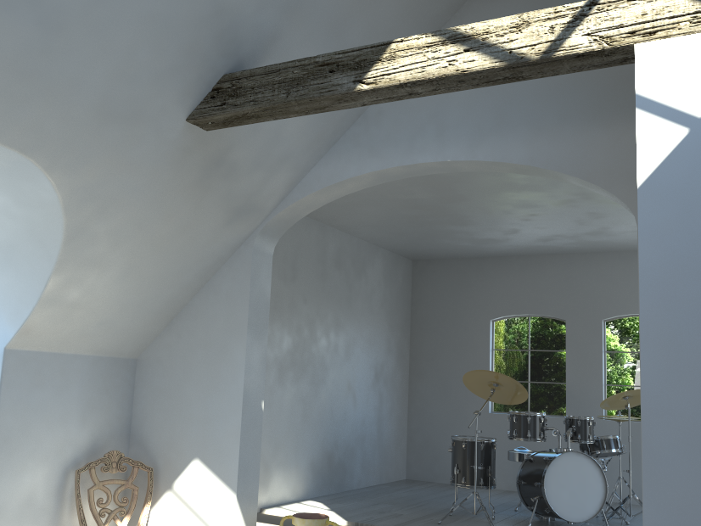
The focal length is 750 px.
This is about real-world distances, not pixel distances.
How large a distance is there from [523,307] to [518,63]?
6647mm

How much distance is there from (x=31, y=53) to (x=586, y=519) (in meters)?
5.89

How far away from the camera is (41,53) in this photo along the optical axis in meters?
3.34

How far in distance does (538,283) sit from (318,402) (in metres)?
3.35

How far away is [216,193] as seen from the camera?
190 inches

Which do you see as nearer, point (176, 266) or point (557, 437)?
point (176, 266)

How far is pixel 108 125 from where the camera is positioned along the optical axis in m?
3.88

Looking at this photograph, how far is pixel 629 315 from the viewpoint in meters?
9.08

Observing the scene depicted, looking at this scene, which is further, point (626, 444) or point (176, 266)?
point (626, 444)

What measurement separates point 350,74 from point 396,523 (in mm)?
4395

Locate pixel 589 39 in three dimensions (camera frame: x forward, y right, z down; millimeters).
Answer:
(3166, 996, -933)

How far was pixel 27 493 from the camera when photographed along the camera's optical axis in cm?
481

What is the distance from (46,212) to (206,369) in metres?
1.73

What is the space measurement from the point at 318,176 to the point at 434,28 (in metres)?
1.24

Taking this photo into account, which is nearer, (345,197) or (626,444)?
(345,197)

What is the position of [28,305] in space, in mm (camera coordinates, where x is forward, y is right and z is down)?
(4615, -1996, 266)

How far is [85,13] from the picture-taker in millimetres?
3329

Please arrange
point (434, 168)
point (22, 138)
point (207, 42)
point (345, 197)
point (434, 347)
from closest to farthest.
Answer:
point (22, 138), point (207, 42), point (434, 168), point (345, 197), point (434, 347)

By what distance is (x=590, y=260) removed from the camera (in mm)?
9335

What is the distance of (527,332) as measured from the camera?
966 centimetres

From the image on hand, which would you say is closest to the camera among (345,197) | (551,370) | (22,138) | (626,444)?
(22,138)

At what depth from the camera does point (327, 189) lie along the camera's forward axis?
5.21m

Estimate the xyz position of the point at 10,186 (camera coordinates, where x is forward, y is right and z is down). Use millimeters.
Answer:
(4065, -1856, -419)
